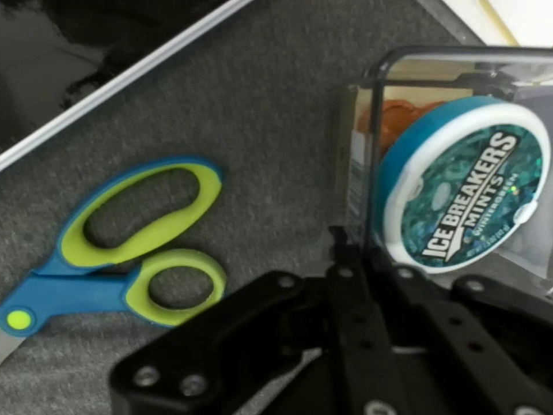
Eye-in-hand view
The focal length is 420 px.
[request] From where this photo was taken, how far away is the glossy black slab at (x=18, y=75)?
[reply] About 16.5 cm.
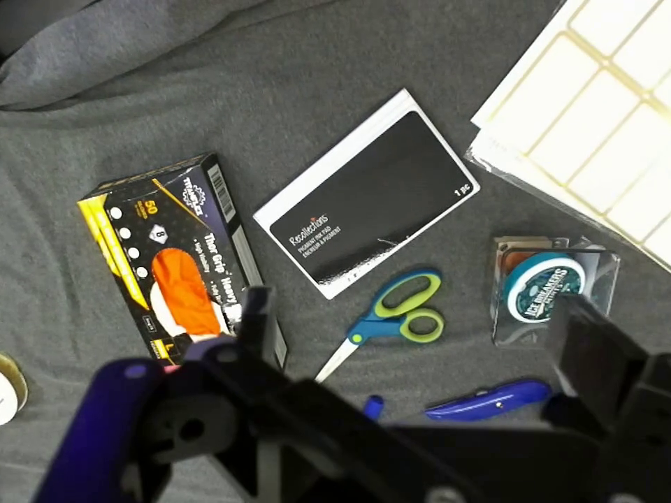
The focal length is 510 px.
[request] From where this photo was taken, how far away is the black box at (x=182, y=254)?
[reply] About 49.7 cm.
